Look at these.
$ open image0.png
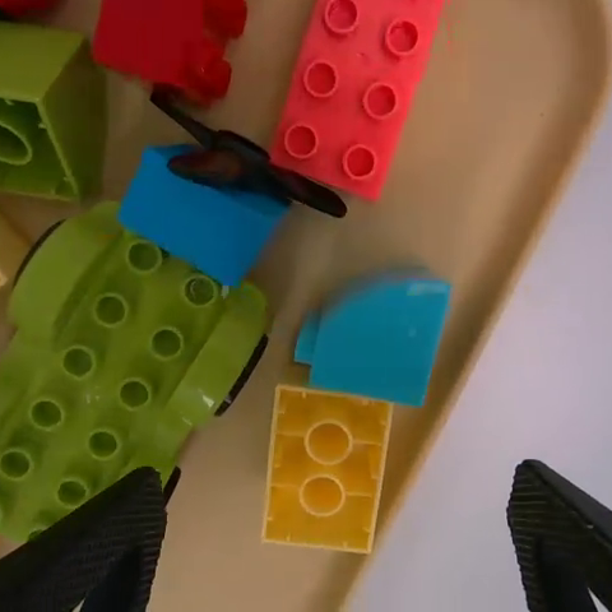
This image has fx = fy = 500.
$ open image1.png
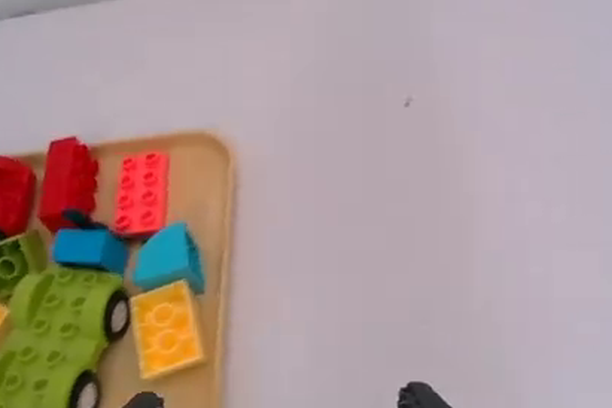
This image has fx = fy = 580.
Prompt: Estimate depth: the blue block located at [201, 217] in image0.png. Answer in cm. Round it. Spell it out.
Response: Eleven centimetres

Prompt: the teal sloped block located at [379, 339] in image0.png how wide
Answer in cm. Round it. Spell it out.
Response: Four centimetres

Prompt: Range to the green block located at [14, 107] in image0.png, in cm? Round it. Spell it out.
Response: Twelve centimetres

